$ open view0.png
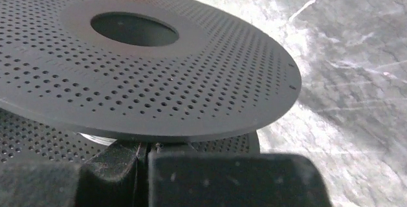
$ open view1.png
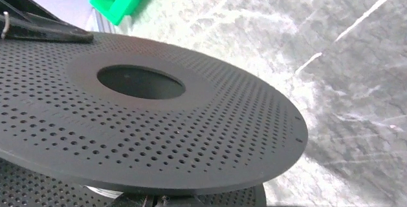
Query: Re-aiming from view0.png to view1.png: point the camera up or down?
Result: up
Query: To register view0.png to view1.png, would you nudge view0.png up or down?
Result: down
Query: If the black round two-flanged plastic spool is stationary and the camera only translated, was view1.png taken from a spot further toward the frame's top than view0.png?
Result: yes
